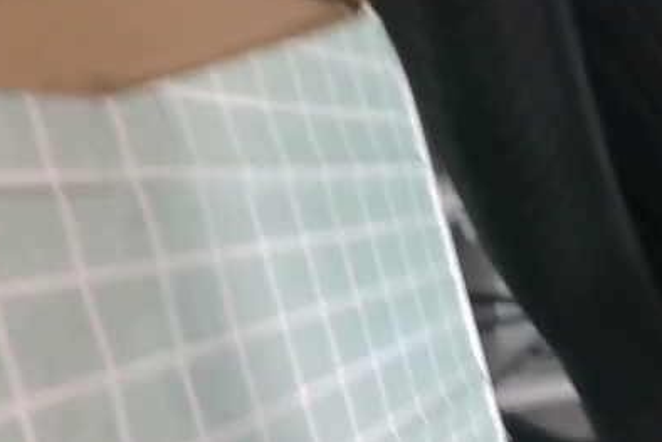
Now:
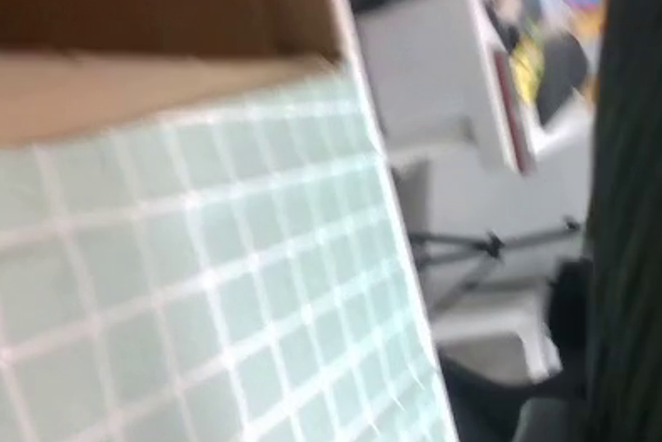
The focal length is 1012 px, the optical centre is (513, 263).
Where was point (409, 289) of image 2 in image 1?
[458, 296]
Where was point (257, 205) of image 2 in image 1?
[306, 190]
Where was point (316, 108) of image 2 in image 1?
[364, 113]
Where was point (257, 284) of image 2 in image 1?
[309, 262]
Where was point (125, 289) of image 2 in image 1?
[188, 240]
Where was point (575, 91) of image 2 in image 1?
hidden
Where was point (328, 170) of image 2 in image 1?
[375, 171]
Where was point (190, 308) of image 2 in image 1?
[247, 269]
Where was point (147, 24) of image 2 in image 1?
out of view
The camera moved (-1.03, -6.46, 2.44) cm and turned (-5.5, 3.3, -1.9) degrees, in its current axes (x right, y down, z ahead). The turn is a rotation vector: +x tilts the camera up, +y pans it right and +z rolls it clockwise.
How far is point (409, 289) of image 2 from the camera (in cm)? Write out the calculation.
In image 1: (458, 296)
Lens distortion: small
Corrected for the turn = (458, 296) rotated by (5.5, -3.3, 1.9) degrees = (400, 196)
Parallax in y = 196 − 289 = -93 px
Pixels from centre = 196 − 263 = -67 px
Depth = (focal length × move down − pixels from centre × move ahead) ÷ parallax = (1012 × (-6.46) − (-67) × 2.44) ÷ (-93) = (-6537.52 − (-163.48)) ÷ (-93) = -6374.04 ÷ (-93) = 68.5 cm
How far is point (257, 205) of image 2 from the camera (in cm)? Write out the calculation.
In image 1: (306, 190)
Lens distortion: small
Corrected for the turn = (306, 190) rotated by (5.5, -3.3, 1.9) degrees = (246, 82)
Parallax in y = 82 − 205 = -123 px
Pixels from centre = 82 − 263 = -181 px
Depth = (focal length × move down − pixels from centre × move ahead) ÷ parallax = (1012 × (-6.46) − (-181) × 2.44) ÷ (-123) = (-6537.52 − (-441.64)) ÷ (-123) = -6095.88 ÷ (-123) = 49.6 cm
